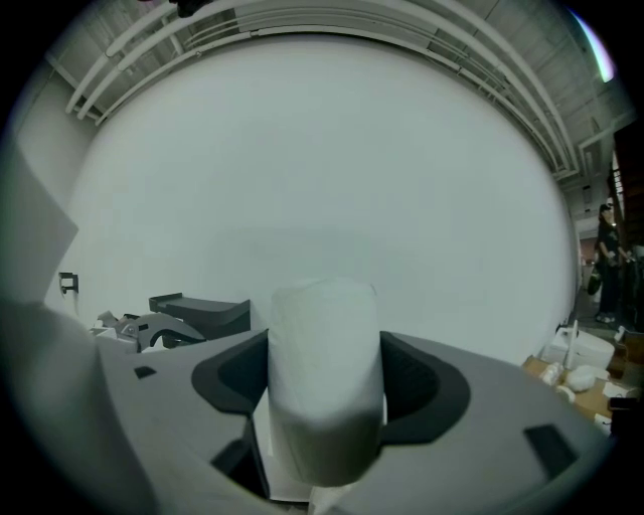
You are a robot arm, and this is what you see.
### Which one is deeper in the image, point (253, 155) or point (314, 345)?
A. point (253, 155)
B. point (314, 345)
A

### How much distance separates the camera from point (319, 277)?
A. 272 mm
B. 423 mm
A

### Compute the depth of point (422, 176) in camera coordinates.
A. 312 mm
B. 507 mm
A

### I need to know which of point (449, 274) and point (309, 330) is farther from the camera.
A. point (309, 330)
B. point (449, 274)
B

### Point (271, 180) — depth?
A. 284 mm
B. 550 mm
A

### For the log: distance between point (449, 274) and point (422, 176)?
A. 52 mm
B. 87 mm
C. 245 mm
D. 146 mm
C

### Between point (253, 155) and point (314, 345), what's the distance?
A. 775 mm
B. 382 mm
B

